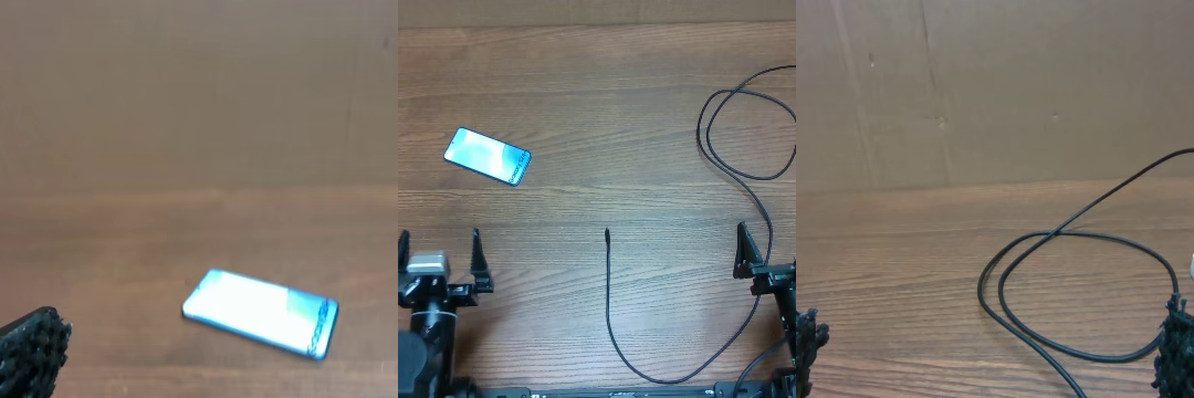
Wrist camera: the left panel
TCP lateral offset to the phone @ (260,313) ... 0.9 inches to the right
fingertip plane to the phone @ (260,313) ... 8.6 inches
